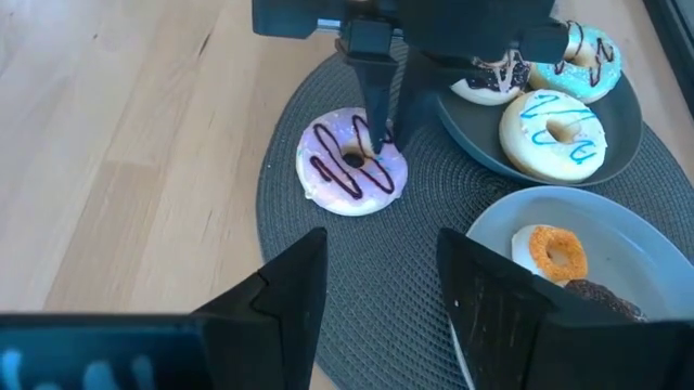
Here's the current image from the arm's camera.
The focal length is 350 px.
<question>Looking at the image, is the tiny orange donut located at 557,252 situated on the gripper's left or right?</question>
<answer>right</answer>
<question>Say whether the dark plate located at 471,119 is less than 10cm from the pincer tips.</question>
<answer>nope</answer>
<question>Find the left/right offset of the light grey plate located at 640,265 relative to the tips of the gripper. I need it in cm. No need to be exact.</question>
<answer>21cm to the right</answer>
<question>How far is the tiny orange donut located at 557,252 in front of your fingers, counting only the direction they point? I need it in cm. No need to be exact.</question>
<answer>roughly 11cm</answer>
<question>depth of the light grey plate located at 640,265
I need it in cm. No need to be exact.</question>
<answer>roughly 26cm</answer>
